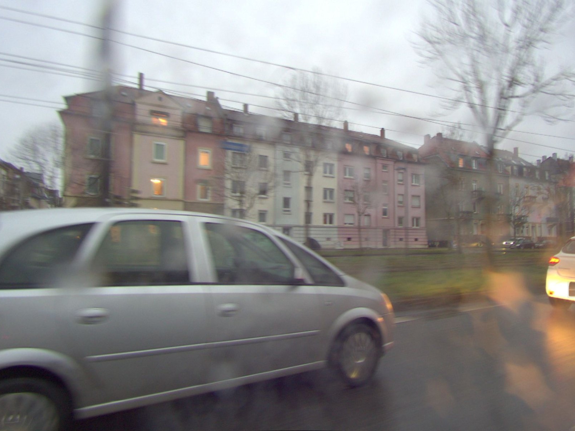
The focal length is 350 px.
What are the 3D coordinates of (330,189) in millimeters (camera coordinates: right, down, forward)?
(5634, -3314, 46041)

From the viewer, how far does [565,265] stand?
6.00 m

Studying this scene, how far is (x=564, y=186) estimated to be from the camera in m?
31.4

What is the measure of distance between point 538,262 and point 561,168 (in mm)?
31816

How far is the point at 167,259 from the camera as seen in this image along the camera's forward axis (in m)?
2.69

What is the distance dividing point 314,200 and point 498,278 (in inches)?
1400

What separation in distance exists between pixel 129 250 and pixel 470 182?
63918mm

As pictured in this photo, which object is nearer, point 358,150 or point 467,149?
point 467,149

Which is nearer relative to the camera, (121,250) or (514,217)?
(121,250)

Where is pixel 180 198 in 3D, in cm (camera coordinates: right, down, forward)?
(-1083, -164, 3643)

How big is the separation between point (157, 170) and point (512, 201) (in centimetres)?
5900

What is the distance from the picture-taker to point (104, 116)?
5.55m

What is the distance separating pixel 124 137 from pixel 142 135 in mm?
1839

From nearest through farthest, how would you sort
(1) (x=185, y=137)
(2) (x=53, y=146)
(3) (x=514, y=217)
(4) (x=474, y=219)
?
(2) (x=53, y=146)
(1) (x=185, y=137)
(4) (x=474, y=219)
(3) (x=514, y=217)

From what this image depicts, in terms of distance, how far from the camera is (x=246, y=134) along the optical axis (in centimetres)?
918

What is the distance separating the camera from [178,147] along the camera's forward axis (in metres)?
36.5

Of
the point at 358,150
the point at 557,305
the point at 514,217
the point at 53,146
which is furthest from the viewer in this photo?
the point at 514,217

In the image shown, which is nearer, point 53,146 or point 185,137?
point 53,146

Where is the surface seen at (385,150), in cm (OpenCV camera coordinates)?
(1399, -888, 4987)

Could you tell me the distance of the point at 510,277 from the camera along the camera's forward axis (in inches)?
361

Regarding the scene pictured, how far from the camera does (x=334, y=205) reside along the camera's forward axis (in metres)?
45.5

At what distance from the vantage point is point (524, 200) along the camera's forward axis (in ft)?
205

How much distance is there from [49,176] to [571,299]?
30.4 m
